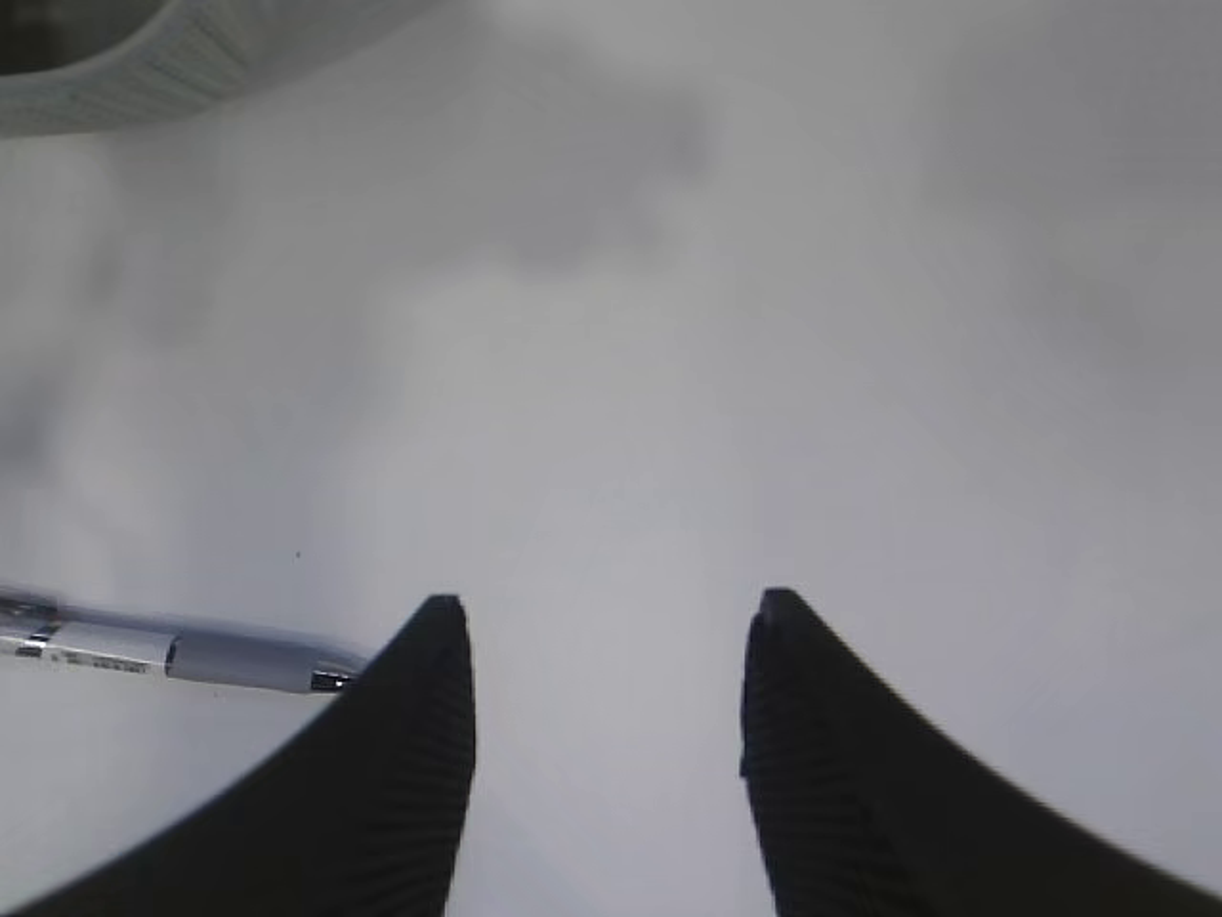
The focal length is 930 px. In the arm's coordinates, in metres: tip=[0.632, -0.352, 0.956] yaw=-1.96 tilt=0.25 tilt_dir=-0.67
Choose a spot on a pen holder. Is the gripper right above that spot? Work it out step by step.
Pen holder: pixel (86, 65)
Spot straight below the gripper: (556, 407)
Offset right in the picture ≈ -0.087 m
Offset up in the picture ≈ 0.079 m
Picture right, in the arm's axes = (cos(yaw), sin(yaw)) = (cos(-1.96), sin(-1.96)) = (-0.379, -0.925)
Picture up, in the arm's axes = (-sin(yaw), cos(yaw)) = (0.925, -0.379)
Move = offset right × picture right + offset up × picture up = -0.087 × (-0.379, -0.925) + 0.079 × (0.925, -0.379) = (0.106, 0.051) m
New position = tip + move = (0.632, -0.352) + (0.106, 0.051) = (0.738, -0.301) m
Distance to move = √(0.106² + 0.051²) = 0.118 m
Lined up (within 0.02 m)? 0.118 ≥ 0.02, so no
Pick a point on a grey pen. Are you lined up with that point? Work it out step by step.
Grey pen: pixel (35, 629)
Spot straight below the gripper: (556, 407)
Offset right in the picture ≈ -0.147 m
Offset up in the picture ≈ -0.059 m
Picture right, in the arm's axes = (cos(yaw), sin(yaw)) = (cos(-1.96), sin(-1.96)) = (-0.379, -0.925)
Picture up, in the arm's axes = (-sin(yaw), cos(yaw)) = (0.925, -0.379)
Move = offset right × picture right + offset up × picture up = -0.147 × (-0.379, -0.925) + (-0.059) × (0.925, -0.379) = (0.001, 0.158) m
New position = tip + move = (0.632, -0.352) + (0.001, 0.158) = (0.633, -0.194) m
Distance to move = √(0.001² + 0.158²) = 0.158 m
Lined up (within 0.02 m)? 0.158 ≥ 0.02, so no
